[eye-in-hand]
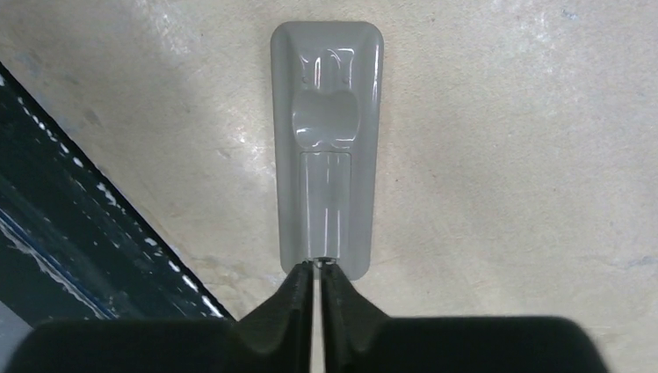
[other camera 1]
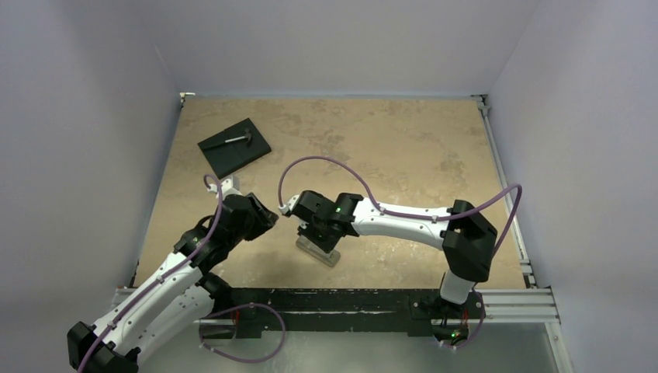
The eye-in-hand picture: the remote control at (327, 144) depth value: 17 cm
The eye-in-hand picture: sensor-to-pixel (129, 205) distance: 21 cm
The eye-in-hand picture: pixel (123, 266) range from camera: 23 cm
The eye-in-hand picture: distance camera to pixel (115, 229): 22 cm
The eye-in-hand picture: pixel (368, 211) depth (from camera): 21 cm
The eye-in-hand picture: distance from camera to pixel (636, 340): 25 cm
